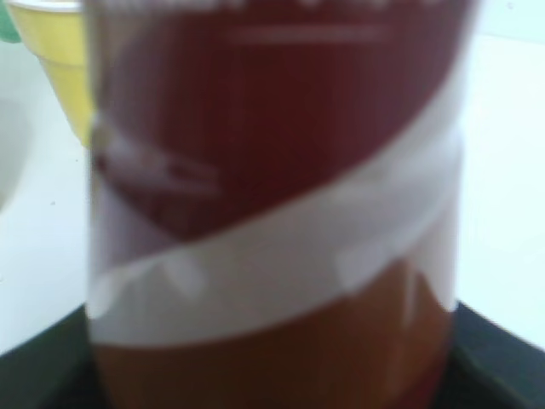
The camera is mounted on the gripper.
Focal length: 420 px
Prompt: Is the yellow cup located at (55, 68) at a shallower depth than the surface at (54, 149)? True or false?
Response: True.

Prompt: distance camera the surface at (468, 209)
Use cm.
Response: Maybe 19 cm.

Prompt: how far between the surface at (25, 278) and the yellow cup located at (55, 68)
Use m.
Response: Roughly 0.08 m.

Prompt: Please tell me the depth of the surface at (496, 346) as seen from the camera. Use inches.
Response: Looks like 3 in.

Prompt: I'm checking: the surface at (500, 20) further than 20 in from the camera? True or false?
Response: False.

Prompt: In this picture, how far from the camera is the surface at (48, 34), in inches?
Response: 6 in from the camera.

